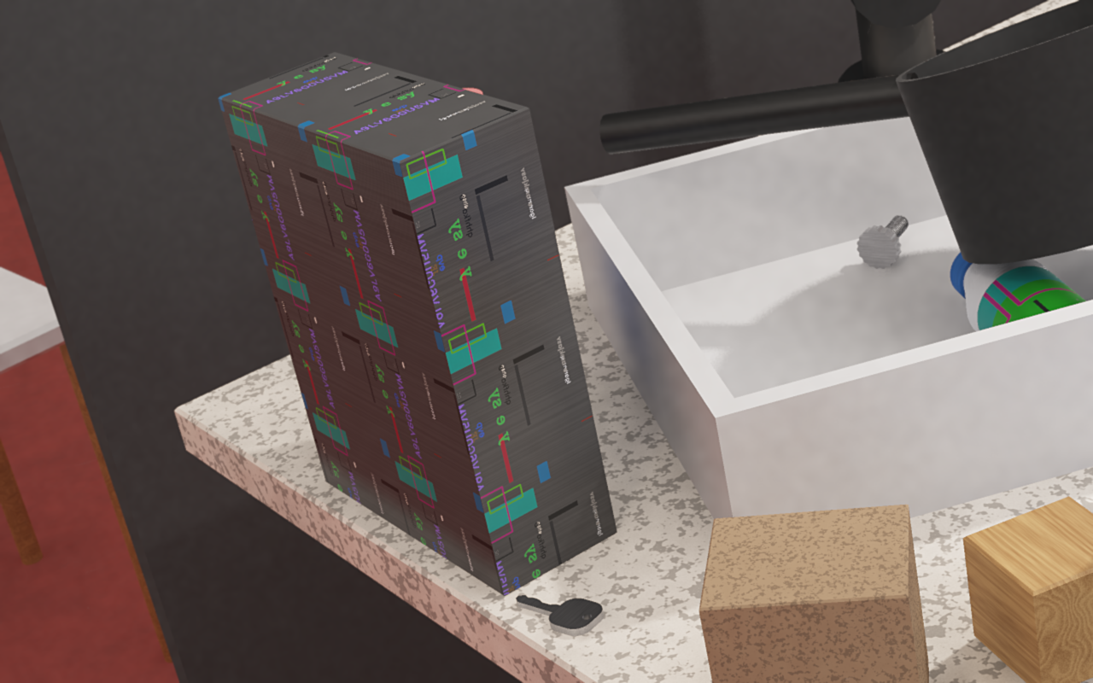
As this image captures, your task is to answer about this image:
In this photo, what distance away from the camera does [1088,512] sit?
0.75 m

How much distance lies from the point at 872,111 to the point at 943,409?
206mm

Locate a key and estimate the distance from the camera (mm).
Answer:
(566, 614), 835 mm

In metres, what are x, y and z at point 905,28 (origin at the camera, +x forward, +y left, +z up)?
(1.233, -0.228, 0.199)

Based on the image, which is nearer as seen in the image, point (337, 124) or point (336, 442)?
point (337, 124)

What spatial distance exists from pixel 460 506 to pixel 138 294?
40.8 centimetres

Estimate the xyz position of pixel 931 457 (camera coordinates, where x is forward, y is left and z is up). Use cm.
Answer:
(84.6, -16.8, -5.0)

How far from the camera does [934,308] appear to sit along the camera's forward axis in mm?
1026

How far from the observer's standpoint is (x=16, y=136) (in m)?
1.12

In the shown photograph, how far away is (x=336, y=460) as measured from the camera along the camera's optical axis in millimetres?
965

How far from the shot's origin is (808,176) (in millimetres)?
1100

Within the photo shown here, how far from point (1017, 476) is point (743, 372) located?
0.18 metres

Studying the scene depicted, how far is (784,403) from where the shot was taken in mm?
821

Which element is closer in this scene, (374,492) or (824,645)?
(824,645)

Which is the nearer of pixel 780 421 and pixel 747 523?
pixel 747 523

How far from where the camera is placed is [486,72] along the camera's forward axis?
1.30 meters

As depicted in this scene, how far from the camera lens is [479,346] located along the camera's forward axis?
2.686 feet

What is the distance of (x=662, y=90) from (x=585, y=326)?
34.9 centimetres
